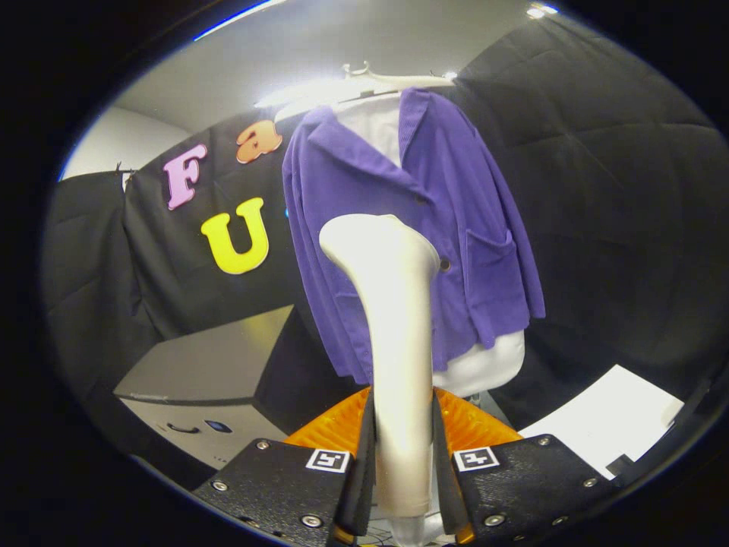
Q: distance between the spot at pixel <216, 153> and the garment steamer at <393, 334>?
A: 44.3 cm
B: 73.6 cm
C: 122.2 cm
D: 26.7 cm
C
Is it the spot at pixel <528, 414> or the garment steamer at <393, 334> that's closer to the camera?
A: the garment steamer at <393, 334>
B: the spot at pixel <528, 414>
A
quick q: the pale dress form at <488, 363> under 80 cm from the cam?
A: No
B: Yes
B
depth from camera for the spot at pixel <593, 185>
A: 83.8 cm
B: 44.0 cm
B
